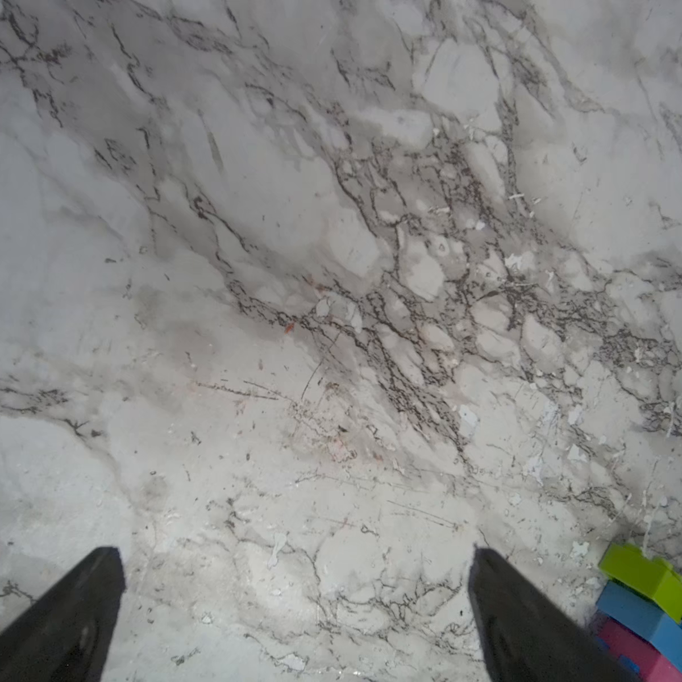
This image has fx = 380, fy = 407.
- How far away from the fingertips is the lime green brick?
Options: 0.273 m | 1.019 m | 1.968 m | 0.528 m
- 0.273 m
